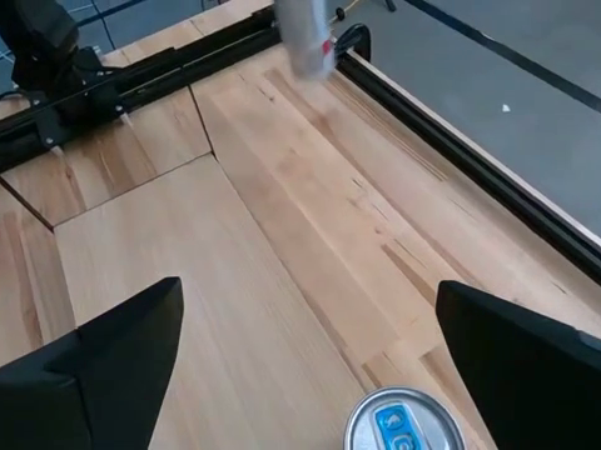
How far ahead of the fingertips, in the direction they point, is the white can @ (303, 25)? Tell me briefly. About 400 mm along the axis.
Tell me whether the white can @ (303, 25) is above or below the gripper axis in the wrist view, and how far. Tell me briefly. Just 105 mm up.
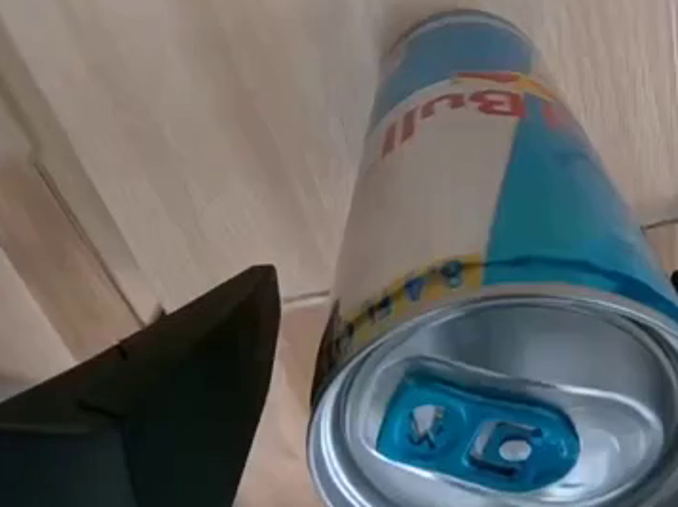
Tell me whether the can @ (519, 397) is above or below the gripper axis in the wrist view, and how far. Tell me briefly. Just 1 mm down.
